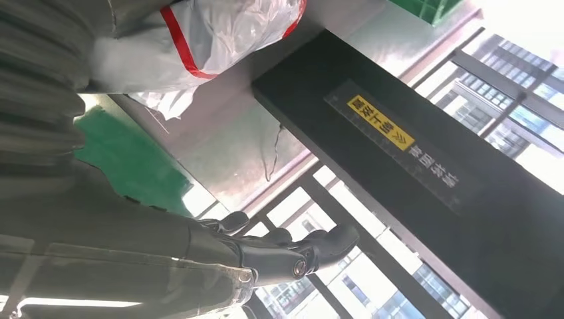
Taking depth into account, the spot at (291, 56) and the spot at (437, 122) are 19.5 cm apart.
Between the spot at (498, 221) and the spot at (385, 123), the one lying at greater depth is the spot at (385, 123).
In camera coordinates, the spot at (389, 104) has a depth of 33.0 cm.
